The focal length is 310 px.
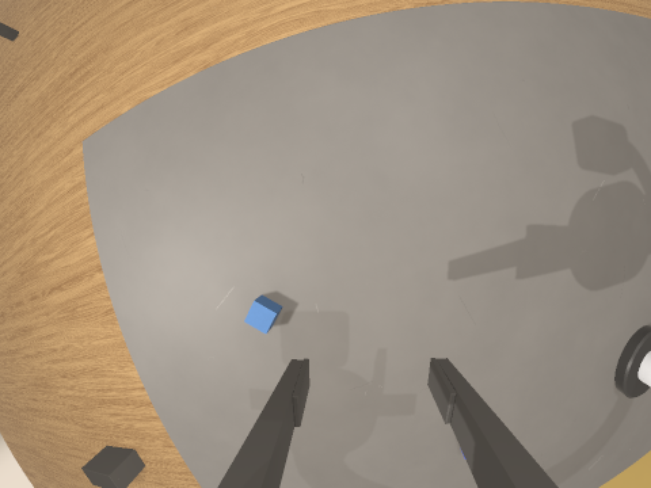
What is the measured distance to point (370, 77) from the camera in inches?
9.13

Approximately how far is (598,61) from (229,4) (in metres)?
1.464

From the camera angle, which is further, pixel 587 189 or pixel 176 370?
pixel 176 370

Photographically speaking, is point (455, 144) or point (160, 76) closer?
point (455, 144)

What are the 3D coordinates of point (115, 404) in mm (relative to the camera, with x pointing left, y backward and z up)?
(1189, -1303, -898)

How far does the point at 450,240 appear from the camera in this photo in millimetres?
235

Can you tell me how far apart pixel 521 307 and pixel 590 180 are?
14.2 centimetres

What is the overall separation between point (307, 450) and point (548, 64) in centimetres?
45.3

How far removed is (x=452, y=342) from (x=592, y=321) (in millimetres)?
160

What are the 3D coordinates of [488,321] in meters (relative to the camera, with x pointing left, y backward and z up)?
(-0.140, -0.236, -0.068)

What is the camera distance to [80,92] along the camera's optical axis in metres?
1.200

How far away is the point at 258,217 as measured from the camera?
250mm

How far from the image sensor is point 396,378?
248mm

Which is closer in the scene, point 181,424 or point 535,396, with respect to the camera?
point 535,396

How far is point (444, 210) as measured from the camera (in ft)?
0.767

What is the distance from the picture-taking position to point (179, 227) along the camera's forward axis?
0.259m

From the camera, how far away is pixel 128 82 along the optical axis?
1161mm

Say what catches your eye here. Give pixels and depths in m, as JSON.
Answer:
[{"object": "block", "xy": [263, 313], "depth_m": 0.234}]
